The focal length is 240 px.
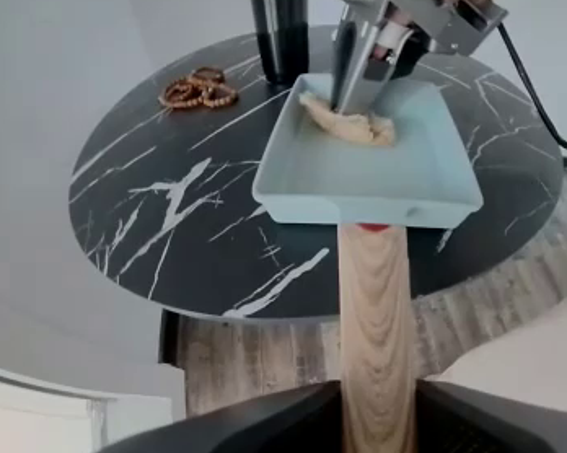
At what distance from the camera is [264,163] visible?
0.190 meters

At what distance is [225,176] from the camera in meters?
0.248

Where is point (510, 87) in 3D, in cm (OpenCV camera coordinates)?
(38.4, -28.5, 30.0)

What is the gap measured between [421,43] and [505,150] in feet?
0.520

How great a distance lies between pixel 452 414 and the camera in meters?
0.050

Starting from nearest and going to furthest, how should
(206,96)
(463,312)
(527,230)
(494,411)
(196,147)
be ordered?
(494,411) < (527,230) < (196,147) < (206,96) < (463,312)

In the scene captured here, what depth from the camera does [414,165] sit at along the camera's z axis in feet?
0.669

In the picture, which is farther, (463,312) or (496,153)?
(463,312)

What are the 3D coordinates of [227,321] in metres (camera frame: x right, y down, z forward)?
(-0.040, 0.063, 0.165)

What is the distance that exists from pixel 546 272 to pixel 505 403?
123.5 cm

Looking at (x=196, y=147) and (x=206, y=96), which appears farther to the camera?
(x=206, y=96)

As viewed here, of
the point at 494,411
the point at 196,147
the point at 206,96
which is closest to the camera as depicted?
the point at 494,411

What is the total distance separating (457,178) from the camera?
0.533ft

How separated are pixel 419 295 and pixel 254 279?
0.114 meters

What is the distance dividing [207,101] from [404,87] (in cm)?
26.1

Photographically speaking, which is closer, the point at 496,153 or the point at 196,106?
the point at 496,153

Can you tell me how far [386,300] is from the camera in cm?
9.7

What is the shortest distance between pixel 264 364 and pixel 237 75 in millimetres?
806

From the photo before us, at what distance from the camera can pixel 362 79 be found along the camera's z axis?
0.186 metres

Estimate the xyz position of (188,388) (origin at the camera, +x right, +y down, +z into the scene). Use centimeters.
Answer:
(-37.6, 54.8, 79.6)

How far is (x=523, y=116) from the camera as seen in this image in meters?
0.242

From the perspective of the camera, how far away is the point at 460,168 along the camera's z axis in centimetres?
16.0

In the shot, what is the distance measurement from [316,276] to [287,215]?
0.161 ft
